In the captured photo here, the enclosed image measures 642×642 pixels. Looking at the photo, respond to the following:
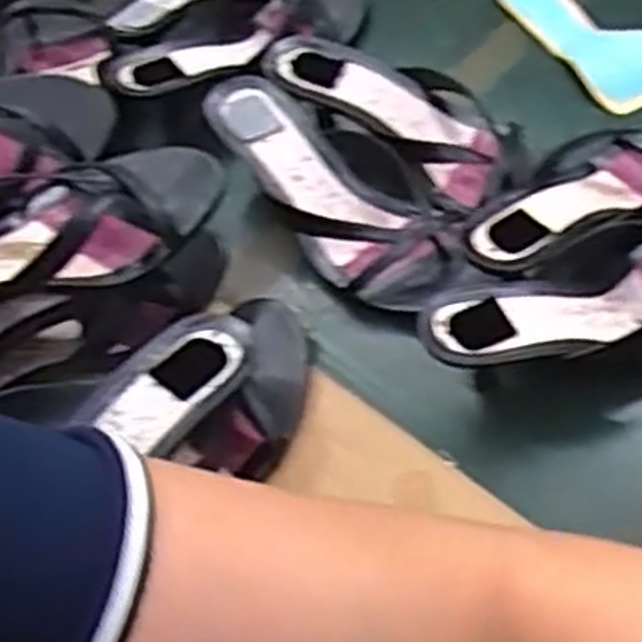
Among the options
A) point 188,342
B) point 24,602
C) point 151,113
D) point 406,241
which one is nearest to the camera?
point 24,602

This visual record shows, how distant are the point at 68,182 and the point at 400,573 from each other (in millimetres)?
383

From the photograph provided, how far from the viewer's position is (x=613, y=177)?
0.648 metres

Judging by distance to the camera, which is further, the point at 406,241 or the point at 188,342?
the point at 406,241

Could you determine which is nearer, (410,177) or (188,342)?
(188,342)

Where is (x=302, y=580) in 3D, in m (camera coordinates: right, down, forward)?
(-0.004, 0.068, 0.252)

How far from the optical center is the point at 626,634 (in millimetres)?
264

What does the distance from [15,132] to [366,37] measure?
0.317m

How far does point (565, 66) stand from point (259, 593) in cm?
60.7

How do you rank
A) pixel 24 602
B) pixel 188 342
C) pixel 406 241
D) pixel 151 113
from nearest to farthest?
pixel 24 602 < pixel 188 342 < pixel 406 241 < pixel 151 113

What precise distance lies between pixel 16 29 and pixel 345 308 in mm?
428

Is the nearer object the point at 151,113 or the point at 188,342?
the point at 188,342

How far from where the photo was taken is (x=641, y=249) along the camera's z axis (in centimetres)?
60.5

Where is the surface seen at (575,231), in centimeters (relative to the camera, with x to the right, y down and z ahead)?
(15.6, -5.5, 56.5)

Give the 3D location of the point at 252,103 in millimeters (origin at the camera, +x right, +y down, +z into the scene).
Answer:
(-47, -156, 688)

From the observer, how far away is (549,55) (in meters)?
0.748

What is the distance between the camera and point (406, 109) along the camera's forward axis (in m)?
0.688

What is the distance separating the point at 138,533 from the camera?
0.232 meters

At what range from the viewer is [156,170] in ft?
1.907

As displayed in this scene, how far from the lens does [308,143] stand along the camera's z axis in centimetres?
66.9

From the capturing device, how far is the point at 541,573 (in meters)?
0.280

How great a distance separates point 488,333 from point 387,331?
0.303 ft

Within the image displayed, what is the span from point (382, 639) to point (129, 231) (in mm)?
359
